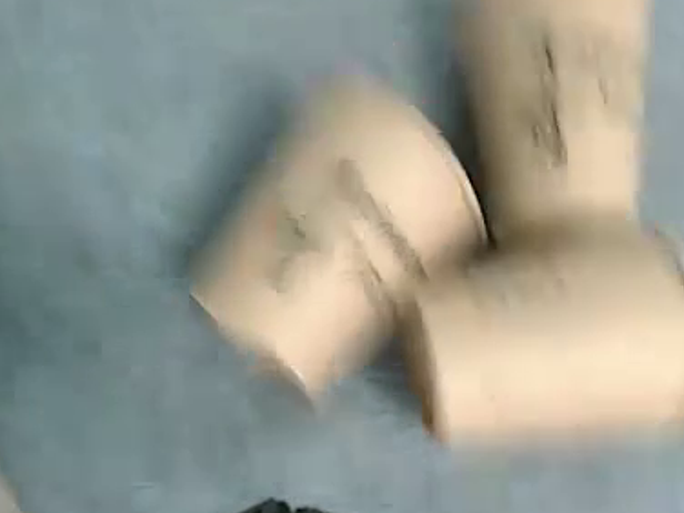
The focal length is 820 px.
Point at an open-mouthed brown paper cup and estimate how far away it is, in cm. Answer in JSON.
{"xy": [555, 39], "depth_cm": 29.1}
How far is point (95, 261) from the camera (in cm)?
31.8
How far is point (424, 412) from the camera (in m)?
0.304
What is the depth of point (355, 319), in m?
0.280
